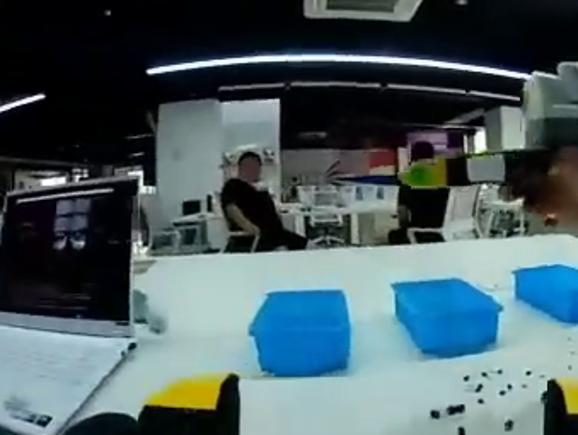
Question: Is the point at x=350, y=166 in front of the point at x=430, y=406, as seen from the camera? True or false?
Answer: False

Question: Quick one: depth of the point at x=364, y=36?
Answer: About 3285 millimeters

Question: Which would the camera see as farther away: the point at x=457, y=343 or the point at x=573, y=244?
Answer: The point at x=573, y=244

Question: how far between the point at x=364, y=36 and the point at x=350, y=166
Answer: About 1756 millimeters

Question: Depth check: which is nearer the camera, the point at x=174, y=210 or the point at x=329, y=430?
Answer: The point at x=329, y=430

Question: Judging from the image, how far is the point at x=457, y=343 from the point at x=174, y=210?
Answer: About 4877 millimeters

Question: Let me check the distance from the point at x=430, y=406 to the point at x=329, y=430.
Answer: About 99 millimeters

